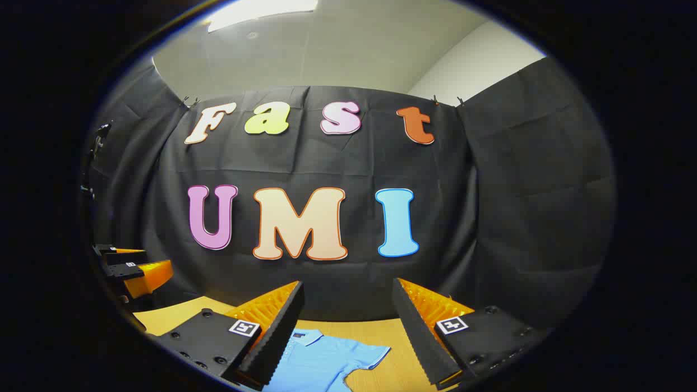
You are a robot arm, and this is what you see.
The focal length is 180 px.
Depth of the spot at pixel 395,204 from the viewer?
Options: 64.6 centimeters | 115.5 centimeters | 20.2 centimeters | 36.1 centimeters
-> 64.6 centimeters
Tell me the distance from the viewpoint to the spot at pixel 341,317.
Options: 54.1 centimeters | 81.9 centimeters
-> 54.1 centimeters
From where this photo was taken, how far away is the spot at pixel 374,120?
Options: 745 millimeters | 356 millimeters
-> 745 millimeters
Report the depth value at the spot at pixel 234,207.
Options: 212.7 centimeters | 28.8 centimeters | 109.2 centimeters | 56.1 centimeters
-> 56.1 centimeters
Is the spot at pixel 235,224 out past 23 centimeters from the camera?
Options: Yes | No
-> Yes
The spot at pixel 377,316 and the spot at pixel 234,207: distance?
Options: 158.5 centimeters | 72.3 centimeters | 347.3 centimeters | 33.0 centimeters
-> 72.3 centimeters
